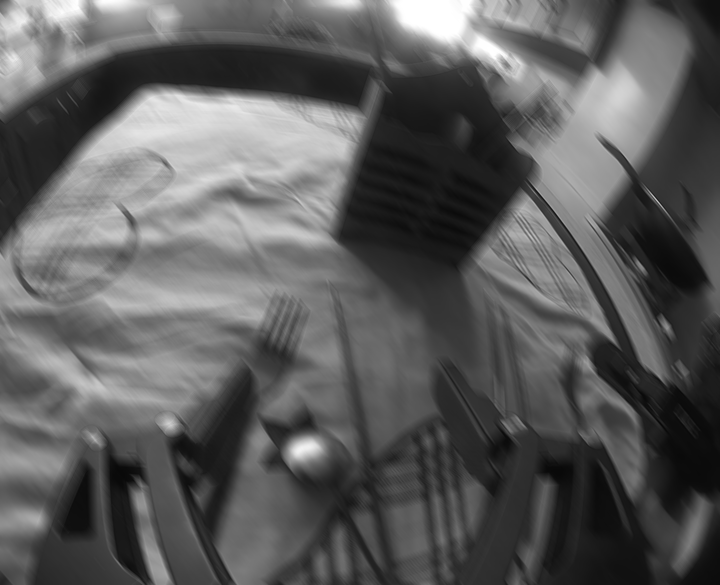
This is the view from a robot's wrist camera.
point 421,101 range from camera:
20.9 cm.
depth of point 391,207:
23.6 cm.
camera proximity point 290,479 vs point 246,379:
Point 246,379.
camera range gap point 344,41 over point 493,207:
89.8 cm.
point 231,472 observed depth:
12.1 cm.
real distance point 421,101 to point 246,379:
24.5 cm.
